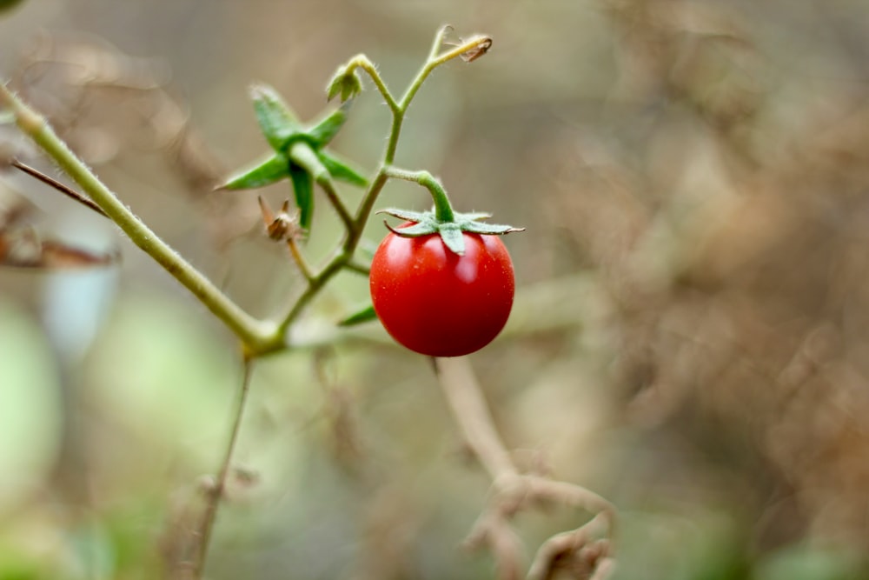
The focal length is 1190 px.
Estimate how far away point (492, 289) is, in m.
0.18
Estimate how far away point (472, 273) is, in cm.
17.9
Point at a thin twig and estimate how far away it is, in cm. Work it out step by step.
Position in the image: (57, 186)
Edge pixels: (11, 160), (108, 215)
Span in pixels = √((108 - 11)² + (215 - 160)²) = 112 px
Actual span ≈ 1.8 cm
Distance from the camera = focal length × actual span / span in pixels = 1190 × 1.8 / 112 = 19.1 cm
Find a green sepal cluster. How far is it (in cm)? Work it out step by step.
Position in the image: (292, 156)
Edge pixels: (250, 90), (313, 216)
Span in pixels = √((313 - 250)² + (216 - 90)²) = 141 px
Actual span ≈ 2.4 cm
Distance from the camera = focal length × actual span / span in pixels = 1190 × 2.4 / 141 = 20.3 cm
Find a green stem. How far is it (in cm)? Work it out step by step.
Position in the image: (432, 188)
Edge pixels: (388, 167), (454, 215)
Span in pixels = √((454 - 388)² + (215 - 167)²) = 82 px
Actual span ≈ 1.2 cm
Distance from the camera = focal length × actual span / span in pixels = 1190 × 1.2 / 82 = 17.4 cm
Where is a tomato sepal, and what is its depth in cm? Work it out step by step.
Position in the image: (447, 227)
Edge pixels: (384, 222), (523, 230)
Span in pixels = √((523 - 384)² + (230 - 222)²) = 139 px
Actual span ≈ 2.1 cm
Distance from the camera = focal length × actual span / span in pixels = 1190 × 2.1 / 139 = 18.0 cm
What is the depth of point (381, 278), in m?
0.18
